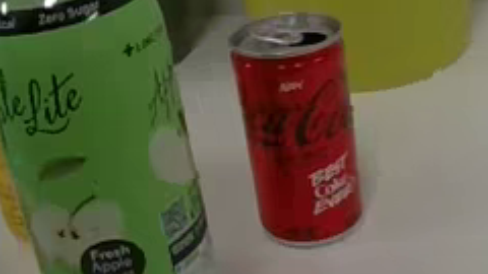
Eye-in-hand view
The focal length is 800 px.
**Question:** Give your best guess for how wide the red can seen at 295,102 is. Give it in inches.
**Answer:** Close to 1.9 in.

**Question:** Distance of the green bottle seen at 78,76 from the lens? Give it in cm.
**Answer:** It's roughly 23.6 cm from the lens.

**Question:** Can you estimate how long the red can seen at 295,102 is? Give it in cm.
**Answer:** That's around 11.0 cm.

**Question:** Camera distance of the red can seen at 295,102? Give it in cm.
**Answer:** It's roughly 35.2 cm from the lens.

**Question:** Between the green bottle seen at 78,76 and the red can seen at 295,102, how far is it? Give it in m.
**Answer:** ~0.135 m

